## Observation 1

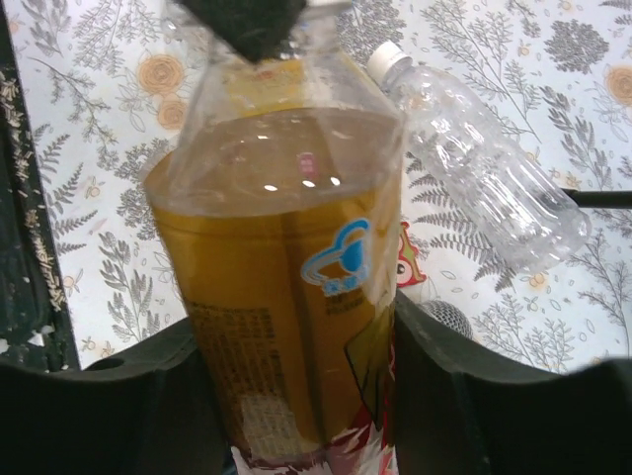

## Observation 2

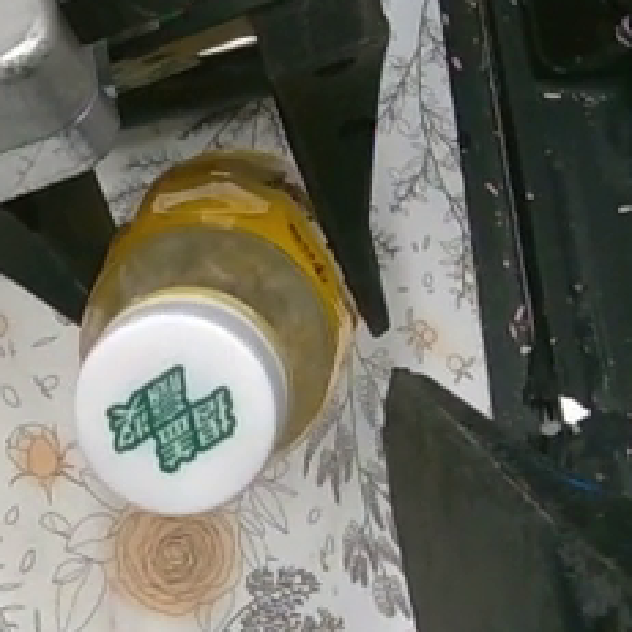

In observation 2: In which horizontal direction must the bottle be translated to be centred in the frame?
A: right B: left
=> A
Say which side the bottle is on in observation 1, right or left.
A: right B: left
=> A
